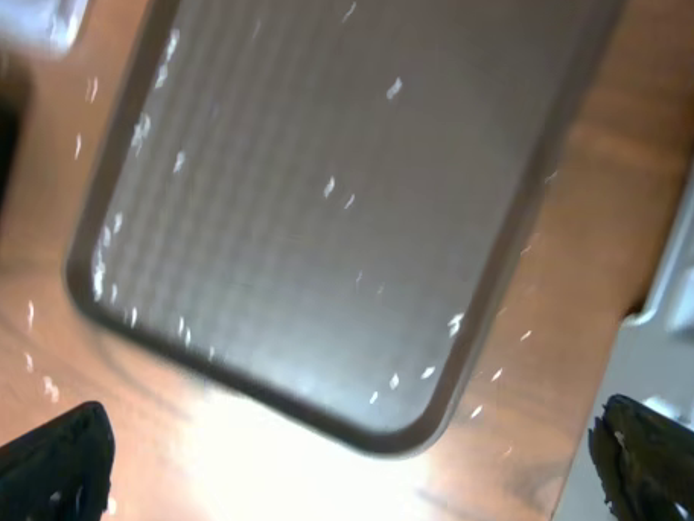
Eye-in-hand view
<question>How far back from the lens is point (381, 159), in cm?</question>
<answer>33.2 cm</answer>
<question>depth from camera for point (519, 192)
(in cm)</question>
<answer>31.6 cm</answer>
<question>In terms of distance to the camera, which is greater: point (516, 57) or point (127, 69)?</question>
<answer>Point (127, 69)</answer>
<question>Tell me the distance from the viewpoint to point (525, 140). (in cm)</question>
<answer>31.5 cm</answer>
